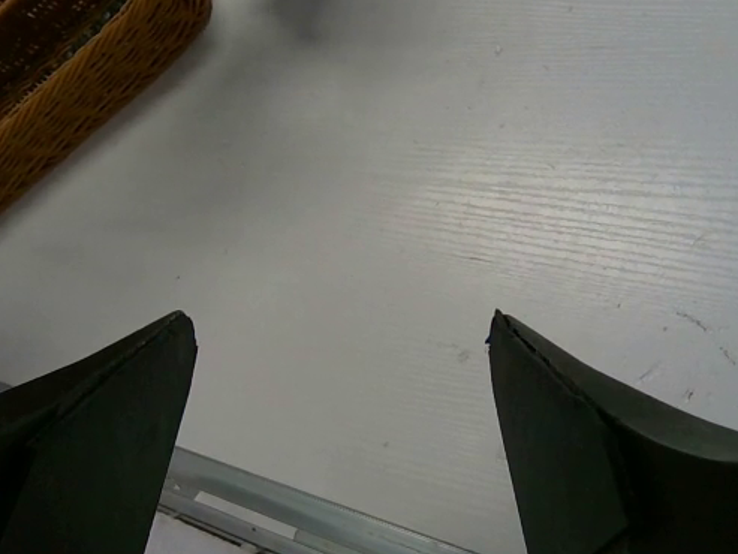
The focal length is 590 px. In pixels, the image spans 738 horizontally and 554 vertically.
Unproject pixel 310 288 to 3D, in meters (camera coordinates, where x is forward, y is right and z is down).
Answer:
(0.373, -0.037, 0.007)

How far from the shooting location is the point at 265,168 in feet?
1.314

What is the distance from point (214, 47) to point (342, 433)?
11.67 inches

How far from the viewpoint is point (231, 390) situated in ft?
1.257

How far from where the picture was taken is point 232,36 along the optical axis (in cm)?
43.0

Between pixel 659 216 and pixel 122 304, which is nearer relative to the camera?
pixel 659 216

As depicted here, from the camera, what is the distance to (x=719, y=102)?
30.2 cm

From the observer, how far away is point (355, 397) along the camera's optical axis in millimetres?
351

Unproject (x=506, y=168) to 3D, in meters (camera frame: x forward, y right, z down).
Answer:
(0.339, 0.080, -0.063)

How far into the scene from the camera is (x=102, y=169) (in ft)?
1.499

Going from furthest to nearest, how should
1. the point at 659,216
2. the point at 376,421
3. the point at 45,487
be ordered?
the point at 376,421, the point at 659,216, the point at 45,487

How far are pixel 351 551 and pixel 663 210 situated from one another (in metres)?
0.255

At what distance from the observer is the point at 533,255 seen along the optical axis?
0.325 meters

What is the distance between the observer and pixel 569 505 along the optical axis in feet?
0.303

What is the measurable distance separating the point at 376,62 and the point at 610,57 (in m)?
0.144

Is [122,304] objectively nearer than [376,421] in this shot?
No

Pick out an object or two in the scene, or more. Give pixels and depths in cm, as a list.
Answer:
- tray (68,89): 41.2 cm

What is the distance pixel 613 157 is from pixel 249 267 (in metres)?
0.234
